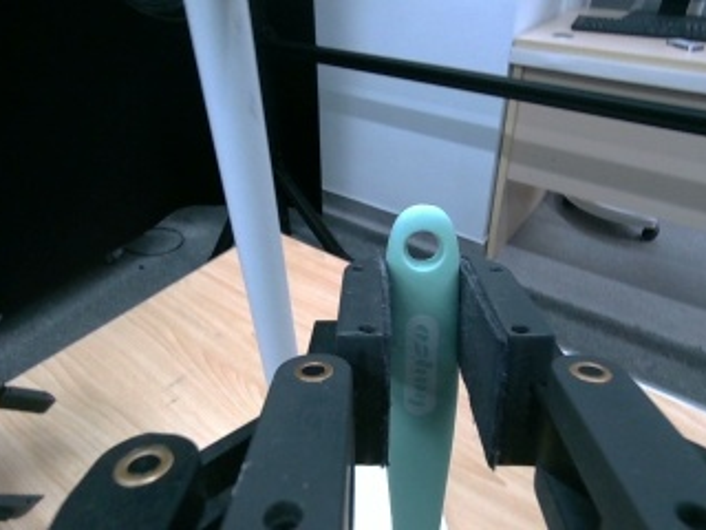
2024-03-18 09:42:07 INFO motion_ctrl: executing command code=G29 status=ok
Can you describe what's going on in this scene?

A dark gripper is holding an upright mint-green handle with a hole near its top, above a light wooden surface. A white pole and black bars stand nearby, and behind them are a pale wall, a grey carpeted floor and a desk.

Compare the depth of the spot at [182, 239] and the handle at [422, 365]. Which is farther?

spot at [182, 239]

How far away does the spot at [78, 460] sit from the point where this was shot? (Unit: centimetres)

45.5

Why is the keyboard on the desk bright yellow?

It isn't yellow; the keyboard on the desk is black.

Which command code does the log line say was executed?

G29

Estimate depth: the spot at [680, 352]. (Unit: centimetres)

131.0

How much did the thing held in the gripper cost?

The photo doesn't show what it cost, so I can't tell.

